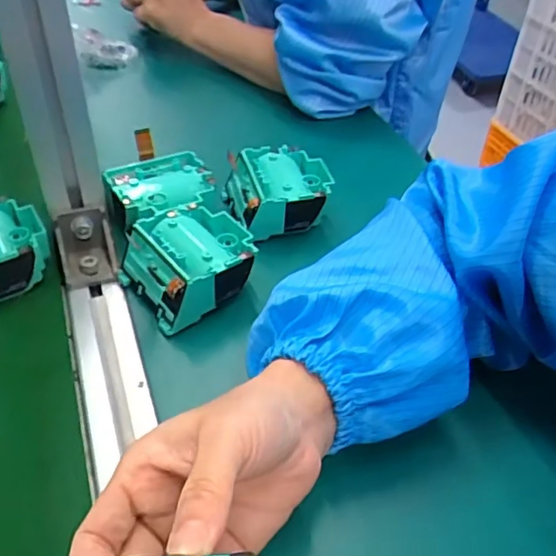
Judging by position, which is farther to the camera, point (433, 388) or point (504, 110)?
point (504, 110)

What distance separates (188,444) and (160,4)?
576 mm

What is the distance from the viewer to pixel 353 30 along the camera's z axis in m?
0.526

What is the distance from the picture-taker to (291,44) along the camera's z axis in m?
0.541

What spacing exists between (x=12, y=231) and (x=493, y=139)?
3.789 feet

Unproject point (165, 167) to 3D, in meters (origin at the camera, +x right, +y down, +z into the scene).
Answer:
(-0.088, -0.087, 0.457)

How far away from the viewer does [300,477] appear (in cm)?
25.3

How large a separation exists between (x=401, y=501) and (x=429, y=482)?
0.77 inches

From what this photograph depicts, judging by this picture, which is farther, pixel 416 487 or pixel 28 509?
pixel 416 487

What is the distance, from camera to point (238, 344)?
1.302 feet

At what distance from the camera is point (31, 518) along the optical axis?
30.5 centimetres

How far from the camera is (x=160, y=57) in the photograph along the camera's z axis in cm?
70.3

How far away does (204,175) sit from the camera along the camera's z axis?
44.7 centimetres

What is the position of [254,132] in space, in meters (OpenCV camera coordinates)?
(-0.026, -0.161, 0.645)

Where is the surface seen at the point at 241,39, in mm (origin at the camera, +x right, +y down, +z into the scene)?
(-41, -266, 650)

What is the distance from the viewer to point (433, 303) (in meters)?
0.302

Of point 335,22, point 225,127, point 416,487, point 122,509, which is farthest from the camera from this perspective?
point 225,127

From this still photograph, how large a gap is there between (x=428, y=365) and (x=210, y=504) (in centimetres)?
13.9

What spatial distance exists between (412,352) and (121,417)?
17.1cm

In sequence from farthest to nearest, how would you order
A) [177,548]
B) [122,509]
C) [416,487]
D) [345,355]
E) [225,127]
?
[225,127]
[416,487]
[345,355]
[122,509]
[177,548]

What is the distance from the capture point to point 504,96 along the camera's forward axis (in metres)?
1.233

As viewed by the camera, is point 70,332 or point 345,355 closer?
point 345,355

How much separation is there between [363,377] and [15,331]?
241mm
